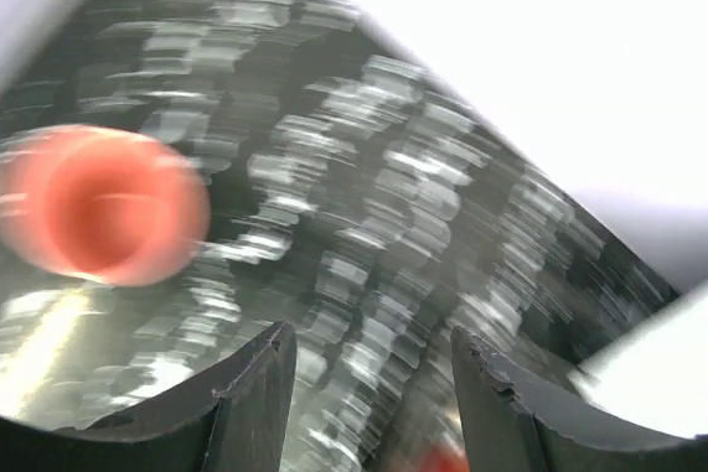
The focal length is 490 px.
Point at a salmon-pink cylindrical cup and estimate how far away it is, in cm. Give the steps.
Position in the image: (96, 203)
Opposite edges: (84, 276), (115, 131)
Apparent span = √((115 - 84)² + (276 - 131)²) = 148 px
Real span ≈ 8.4 cm
Depth = focal length × real span / apparent span = 490 × 8.4 / 148 = 27.8 cm
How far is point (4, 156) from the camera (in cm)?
38.1
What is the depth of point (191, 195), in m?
0.436
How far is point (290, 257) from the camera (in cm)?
47.2
